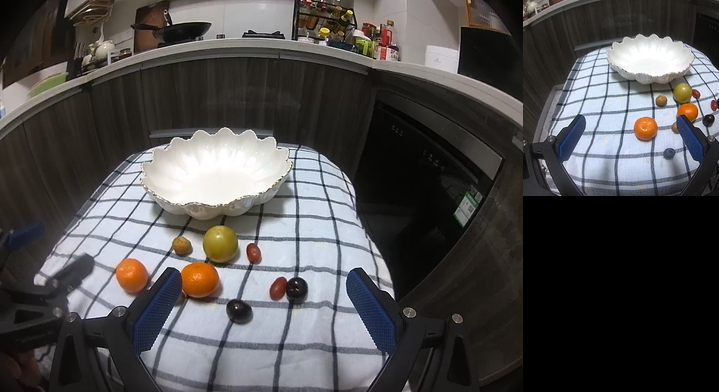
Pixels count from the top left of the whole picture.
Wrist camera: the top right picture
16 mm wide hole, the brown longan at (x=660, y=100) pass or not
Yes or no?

No

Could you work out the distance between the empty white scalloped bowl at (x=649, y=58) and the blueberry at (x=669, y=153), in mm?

Approximately 339 mm

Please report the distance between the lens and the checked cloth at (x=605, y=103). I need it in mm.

Approximately 274 mm

